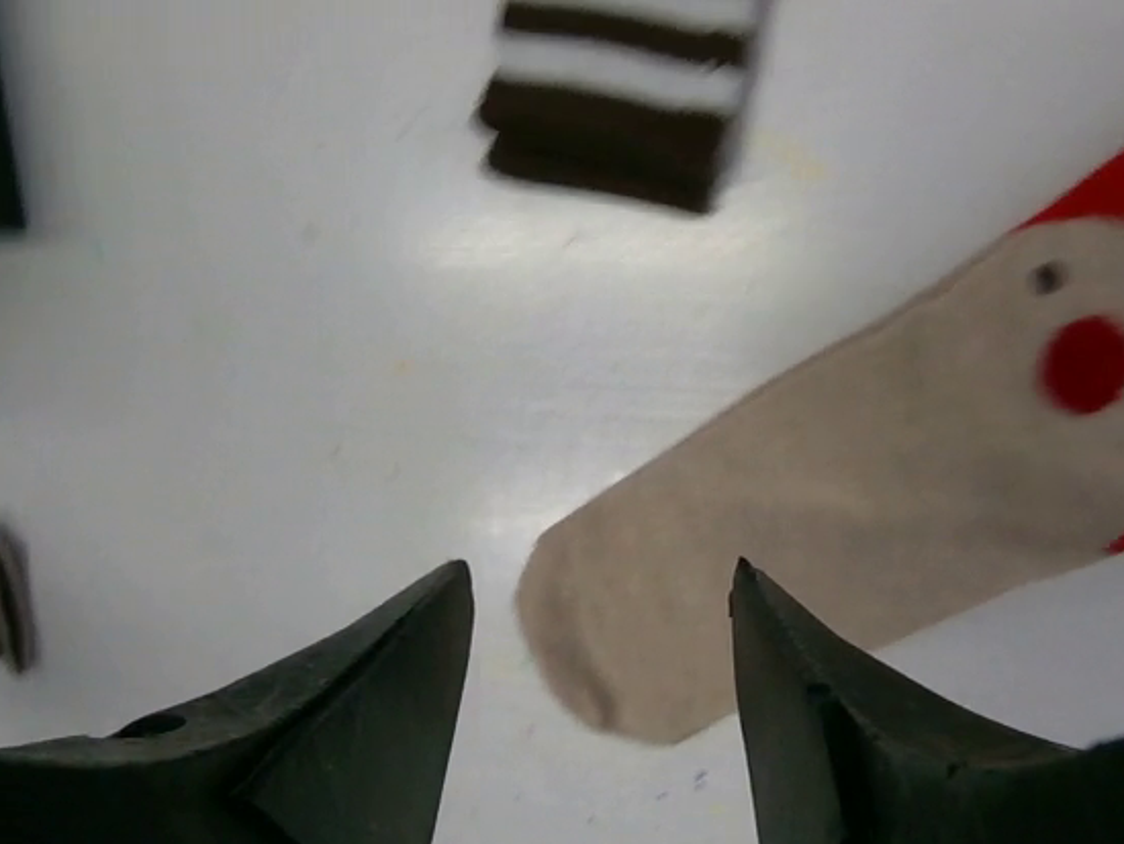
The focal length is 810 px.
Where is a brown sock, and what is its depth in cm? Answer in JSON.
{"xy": [1053, 407], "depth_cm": 20.2}
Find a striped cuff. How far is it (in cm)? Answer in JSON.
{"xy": [618, 97], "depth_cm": 21.5}
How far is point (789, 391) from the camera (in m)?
0.227
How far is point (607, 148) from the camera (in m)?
0.221
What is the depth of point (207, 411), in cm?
30.8
